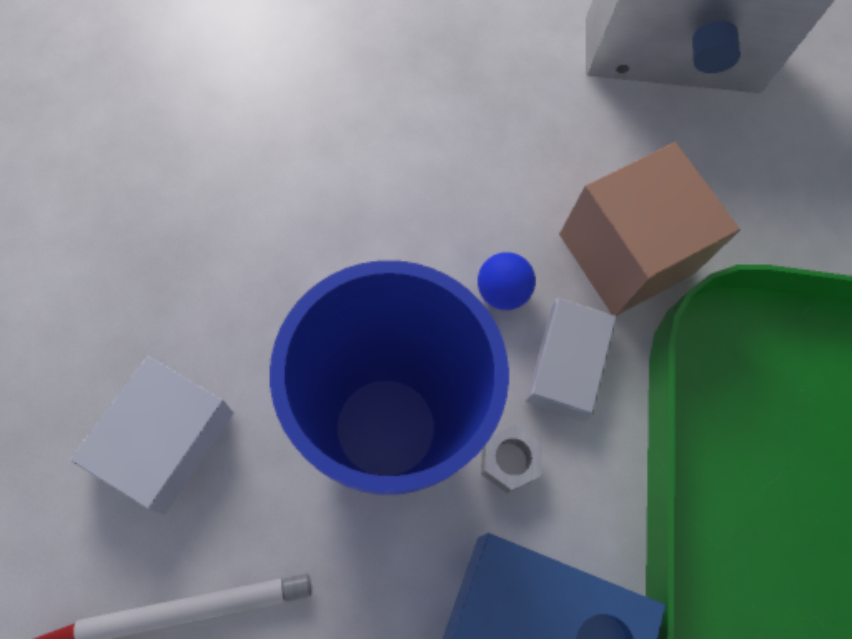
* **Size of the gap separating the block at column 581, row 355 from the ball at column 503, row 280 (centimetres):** 1.2 centimetres
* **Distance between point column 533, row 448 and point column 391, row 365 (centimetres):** 7.5 centimetres
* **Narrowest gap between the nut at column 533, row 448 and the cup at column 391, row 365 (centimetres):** 1.7 centimetres
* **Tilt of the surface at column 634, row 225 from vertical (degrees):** 90 deg
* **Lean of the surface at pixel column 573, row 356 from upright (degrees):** 90 deg
